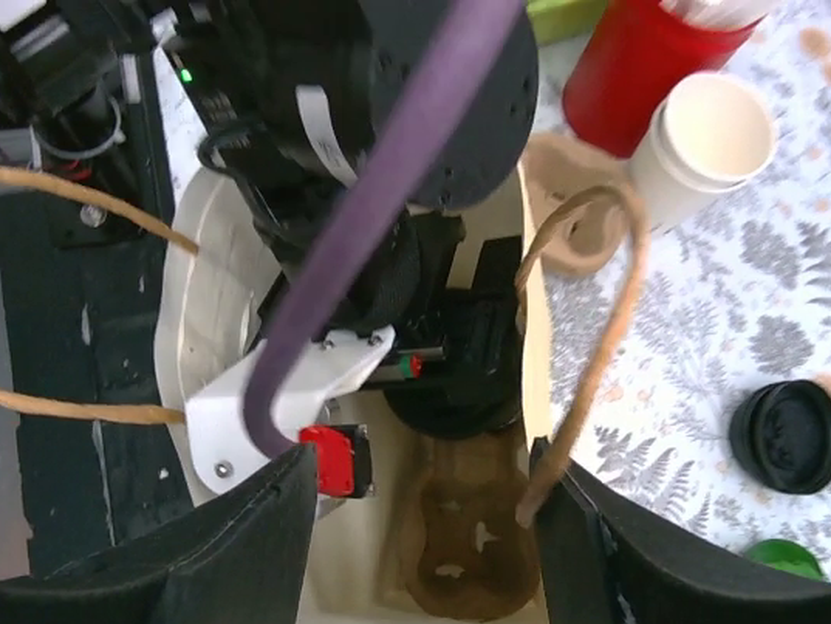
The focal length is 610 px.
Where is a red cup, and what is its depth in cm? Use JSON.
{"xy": [642, 50], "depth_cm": 45.0}
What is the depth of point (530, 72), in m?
0.154
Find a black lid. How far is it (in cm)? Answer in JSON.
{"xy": [788, 437], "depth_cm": 49.4}
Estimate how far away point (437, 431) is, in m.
0.354
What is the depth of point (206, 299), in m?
0.256
